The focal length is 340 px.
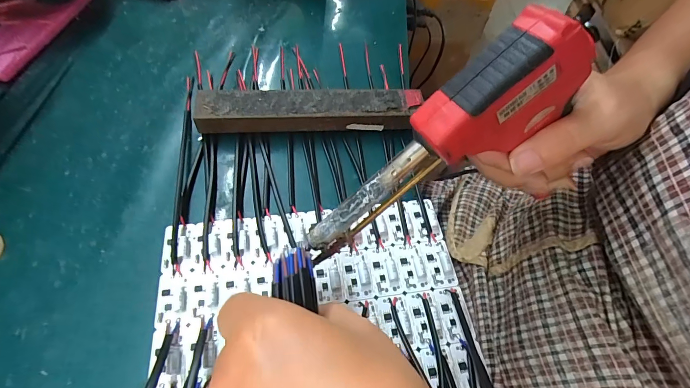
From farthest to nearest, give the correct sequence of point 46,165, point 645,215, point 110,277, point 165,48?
1. point 165,48
2. point 46,165
3. point 110,277
4. point 645,215

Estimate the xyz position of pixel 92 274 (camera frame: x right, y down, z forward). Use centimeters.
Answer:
(-16.5, 5.3, 22.1)

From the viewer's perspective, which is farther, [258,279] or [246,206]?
[246,206]

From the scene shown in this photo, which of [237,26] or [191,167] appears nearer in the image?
[191,167]

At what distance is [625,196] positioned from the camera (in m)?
0.211

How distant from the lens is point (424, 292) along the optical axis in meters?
0.228

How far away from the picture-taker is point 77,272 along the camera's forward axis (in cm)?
22.1

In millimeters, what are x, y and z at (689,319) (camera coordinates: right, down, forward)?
(167, 61, 163)

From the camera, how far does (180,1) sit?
1.259 feet

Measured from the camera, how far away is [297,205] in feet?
0.843

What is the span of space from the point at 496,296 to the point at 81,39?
0.476 meters

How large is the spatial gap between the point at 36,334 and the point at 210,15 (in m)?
0.327

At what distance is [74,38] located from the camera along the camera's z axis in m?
0.343

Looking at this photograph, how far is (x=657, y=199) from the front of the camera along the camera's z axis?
187 mm

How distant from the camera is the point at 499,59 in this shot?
0.512ft

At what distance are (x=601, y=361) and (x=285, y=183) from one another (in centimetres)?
24.2

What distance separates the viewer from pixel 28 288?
21.4 cm

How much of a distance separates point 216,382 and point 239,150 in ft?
0.637

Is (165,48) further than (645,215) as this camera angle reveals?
Yes

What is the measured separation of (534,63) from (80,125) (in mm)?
334

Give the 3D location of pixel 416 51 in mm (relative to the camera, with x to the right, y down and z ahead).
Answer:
(130, -260, 617)

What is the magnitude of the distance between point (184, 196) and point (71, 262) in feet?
0.263

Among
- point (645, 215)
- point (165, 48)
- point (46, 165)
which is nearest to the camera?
point (645, 215)
